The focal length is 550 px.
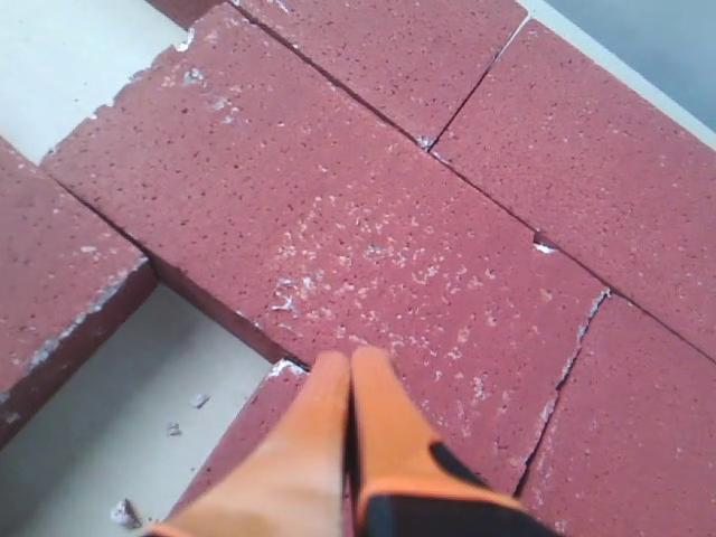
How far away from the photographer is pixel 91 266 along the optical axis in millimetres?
217

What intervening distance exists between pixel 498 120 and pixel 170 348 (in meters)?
0.20

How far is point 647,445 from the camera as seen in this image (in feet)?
0.81

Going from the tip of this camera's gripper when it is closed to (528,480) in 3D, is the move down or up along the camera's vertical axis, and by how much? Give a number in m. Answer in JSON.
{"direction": "down", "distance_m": 0.066}

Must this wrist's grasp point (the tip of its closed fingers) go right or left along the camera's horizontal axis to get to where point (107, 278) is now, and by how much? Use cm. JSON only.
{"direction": "left", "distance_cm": 9.7}

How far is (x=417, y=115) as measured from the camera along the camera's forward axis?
0.28 meters

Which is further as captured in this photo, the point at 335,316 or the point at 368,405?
the point at 335,316

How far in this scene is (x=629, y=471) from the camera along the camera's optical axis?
24.1 centimetres

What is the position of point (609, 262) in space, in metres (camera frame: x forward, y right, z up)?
(0.274, 0.124, -0.009)

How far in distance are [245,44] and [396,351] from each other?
16.2 cm

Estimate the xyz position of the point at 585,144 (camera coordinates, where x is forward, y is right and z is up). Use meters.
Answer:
(0.295, 0.121, 0.053)

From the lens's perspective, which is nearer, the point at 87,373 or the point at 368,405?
the point at 368,405

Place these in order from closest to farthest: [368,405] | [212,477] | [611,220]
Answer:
[368,405], [212,477], [611,220]

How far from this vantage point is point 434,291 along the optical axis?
24.7 centimetres

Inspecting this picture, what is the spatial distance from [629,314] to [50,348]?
0.25 metres

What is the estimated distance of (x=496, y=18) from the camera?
309 mm

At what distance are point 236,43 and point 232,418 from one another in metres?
0.18

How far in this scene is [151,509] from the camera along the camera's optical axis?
0.780 feet

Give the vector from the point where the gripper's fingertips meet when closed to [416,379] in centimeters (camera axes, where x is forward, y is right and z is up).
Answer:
(11.2, 2.6, -2.5)

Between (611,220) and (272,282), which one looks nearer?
(272,282)

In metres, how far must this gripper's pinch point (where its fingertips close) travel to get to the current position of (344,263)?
0.12

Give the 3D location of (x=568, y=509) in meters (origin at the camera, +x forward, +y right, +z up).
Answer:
(0.230, 0.087, -0.110)

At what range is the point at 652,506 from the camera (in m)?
0.24

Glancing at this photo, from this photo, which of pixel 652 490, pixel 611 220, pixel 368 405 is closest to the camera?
pixel 368 405

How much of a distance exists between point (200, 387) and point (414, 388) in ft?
0.33

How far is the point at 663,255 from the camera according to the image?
28.3 centimetres

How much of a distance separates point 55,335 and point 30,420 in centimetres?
5.9
